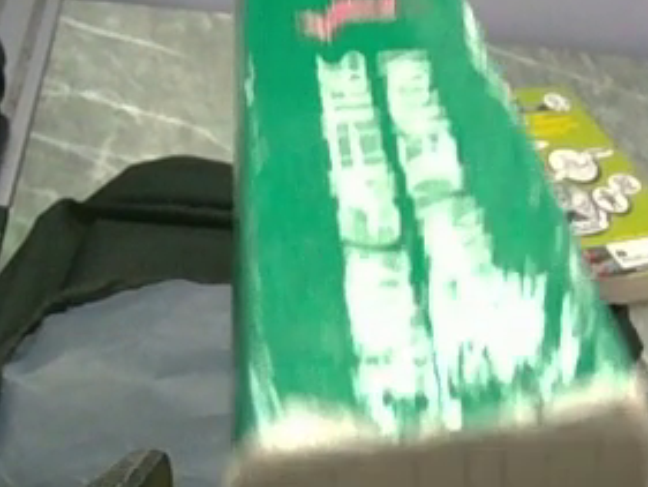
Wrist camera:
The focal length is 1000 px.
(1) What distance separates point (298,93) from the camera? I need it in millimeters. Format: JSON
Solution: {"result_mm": 83}
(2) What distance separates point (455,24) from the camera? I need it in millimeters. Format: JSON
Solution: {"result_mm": 91}
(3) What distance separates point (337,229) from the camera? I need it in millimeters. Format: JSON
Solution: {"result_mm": 67}
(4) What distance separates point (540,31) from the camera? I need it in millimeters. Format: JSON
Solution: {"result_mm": 884}
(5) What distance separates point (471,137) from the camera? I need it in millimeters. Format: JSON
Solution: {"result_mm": 76}
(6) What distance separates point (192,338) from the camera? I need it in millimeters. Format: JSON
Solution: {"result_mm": 480}
